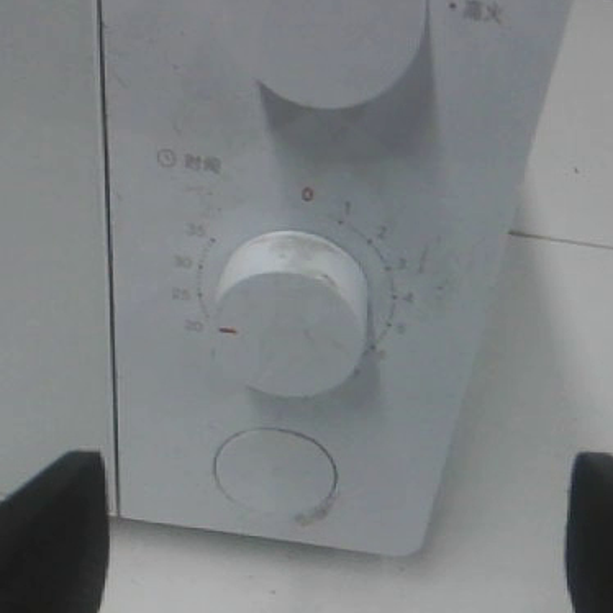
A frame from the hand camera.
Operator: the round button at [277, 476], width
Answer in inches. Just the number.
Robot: 1.4
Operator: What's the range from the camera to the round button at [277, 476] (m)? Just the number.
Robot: 0.239
